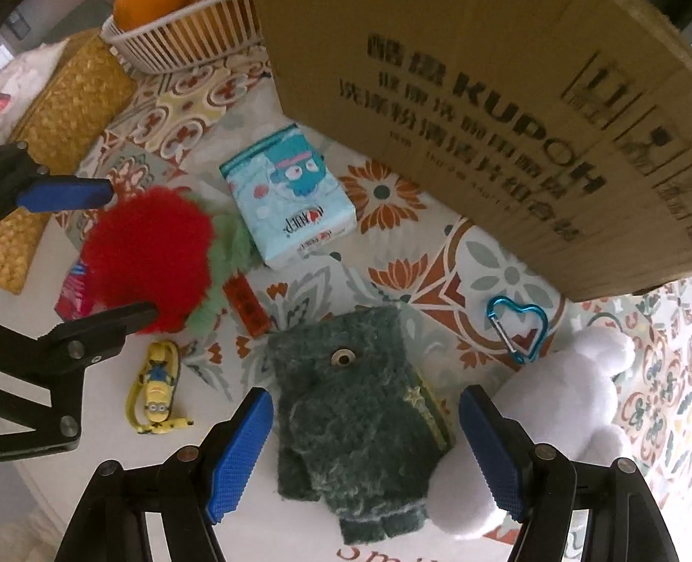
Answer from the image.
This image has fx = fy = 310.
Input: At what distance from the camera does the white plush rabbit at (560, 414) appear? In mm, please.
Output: 100 mm.
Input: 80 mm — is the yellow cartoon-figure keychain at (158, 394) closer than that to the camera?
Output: No.
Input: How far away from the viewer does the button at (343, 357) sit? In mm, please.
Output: 136 mm.
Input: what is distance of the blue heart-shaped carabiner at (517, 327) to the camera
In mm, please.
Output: 158 mm.
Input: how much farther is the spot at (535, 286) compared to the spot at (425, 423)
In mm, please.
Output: 37 mm.
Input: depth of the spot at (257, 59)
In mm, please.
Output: 212 mm.
